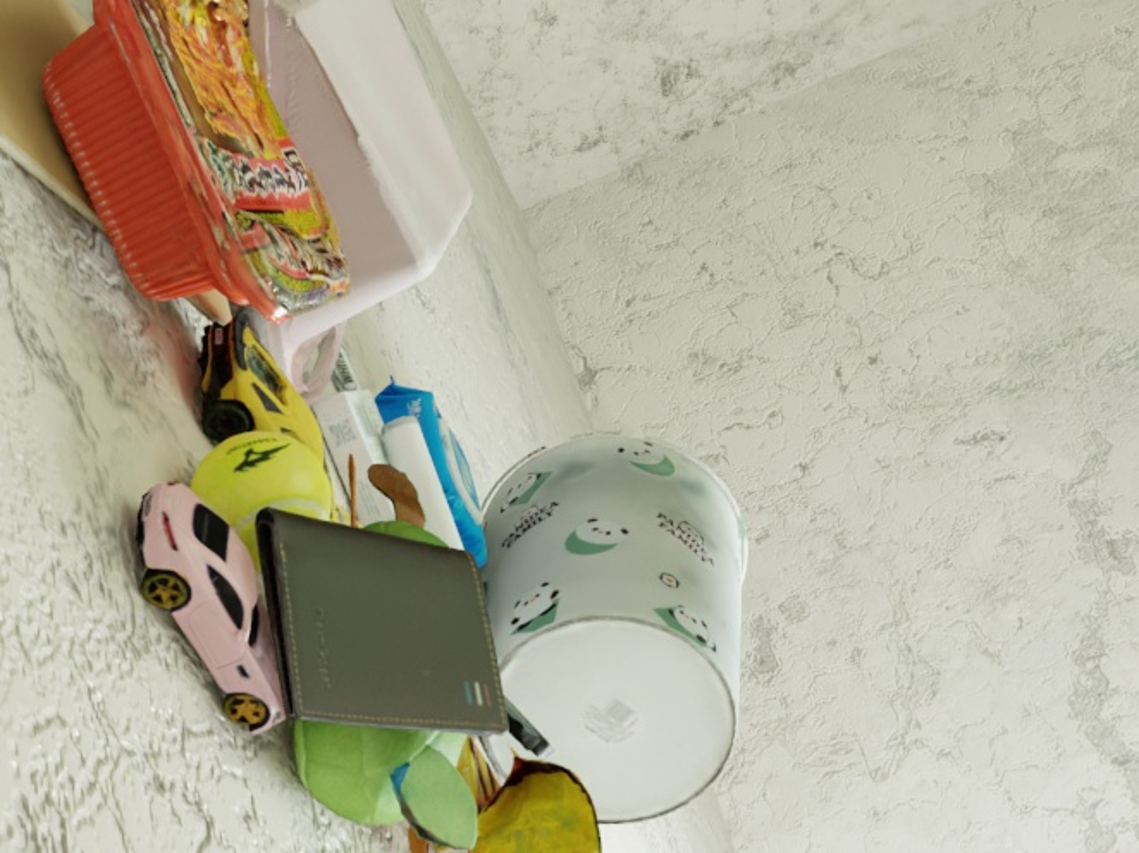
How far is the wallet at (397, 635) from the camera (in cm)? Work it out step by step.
Edges: (273, 618), (488, 619)
True size ≈ 9.5 cm
Size in the image = √((488 - 273)² + (619 - 618)²) = 215 px
Focal length ≈ 1580 px
Depth = focal length · true size / size in the image = 1580 · 9.5 / 215 = 69.8 cm
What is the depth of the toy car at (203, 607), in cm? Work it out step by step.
Edges: (142, 498), (287, 713)
True size ≈ 11.0 cm
Size in the image = √((287 - 142)² + (713 - 498)²) = 259 px
Depth = focal length · true size / size in the image = 1580 · 11.0 / 259 = 67.1 cm
